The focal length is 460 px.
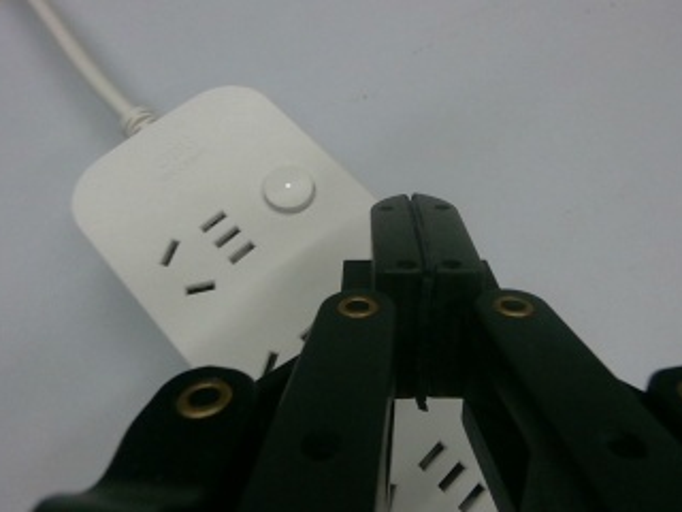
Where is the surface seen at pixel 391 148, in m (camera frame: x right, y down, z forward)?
(0.020, -0.042, 0.180)

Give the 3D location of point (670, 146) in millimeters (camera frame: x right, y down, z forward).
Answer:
(135, -45, 178)

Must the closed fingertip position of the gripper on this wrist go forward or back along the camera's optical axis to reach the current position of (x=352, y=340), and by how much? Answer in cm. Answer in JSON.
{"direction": "back", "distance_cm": 3.8}

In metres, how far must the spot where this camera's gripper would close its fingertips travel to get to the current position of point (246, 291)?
0.046

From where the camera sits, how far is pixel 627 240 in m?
0.162

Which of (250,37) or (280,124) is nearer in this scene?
(280,124)

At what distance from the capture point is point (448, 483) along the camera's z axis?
0.353 feet

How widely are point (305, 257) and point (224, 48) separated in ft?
0.396

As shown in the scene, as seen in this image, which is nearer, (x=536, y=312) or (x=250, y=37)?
(x=536, y=312)

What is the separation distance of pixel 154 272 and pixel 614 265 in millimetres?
152

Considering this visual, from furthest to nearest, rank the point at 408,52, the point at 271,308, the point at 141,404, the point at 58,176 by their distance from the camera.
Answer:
the point at 408,52, the point at 58,176, the point at 141,404, the point at 271,308

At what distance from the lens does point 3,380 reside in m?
0.149

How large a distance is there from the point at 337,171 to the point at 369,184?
3.5cm

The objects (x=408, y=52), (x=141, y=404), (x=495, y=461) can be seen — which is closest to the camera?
(x=495, y=461)

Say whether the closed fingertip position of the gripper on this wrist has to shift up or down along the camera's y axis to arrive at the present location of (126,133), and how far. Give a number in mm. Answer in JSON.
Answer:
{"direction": "up", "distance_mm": 36}

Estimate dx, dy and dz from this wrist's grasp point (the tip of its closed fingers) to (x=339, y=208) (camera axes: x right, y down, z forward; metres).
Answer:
(-0.013, -0.009, 0.029)

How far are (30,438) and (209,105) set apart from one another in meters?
0.113

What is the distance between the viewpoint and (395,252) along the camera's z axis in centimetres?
8.7

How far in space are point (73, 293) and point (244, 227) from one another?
0.227ft

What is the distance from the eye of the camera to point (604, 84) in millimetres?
190

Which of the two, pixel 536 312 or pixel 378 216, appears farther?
pixel 378 216

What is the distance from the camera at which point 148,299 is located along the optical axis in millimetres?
126

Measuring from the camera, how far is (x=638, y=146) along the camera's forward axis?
0.584 ft

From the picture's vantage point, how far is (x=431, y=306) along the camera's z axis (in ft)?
0.271

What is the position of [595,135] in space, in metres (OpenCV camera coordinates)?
(0.104, -0.049, 0.180)

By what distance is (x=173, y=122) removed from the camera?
0.485 feet

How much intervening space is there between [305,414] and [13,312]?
0.143 meters
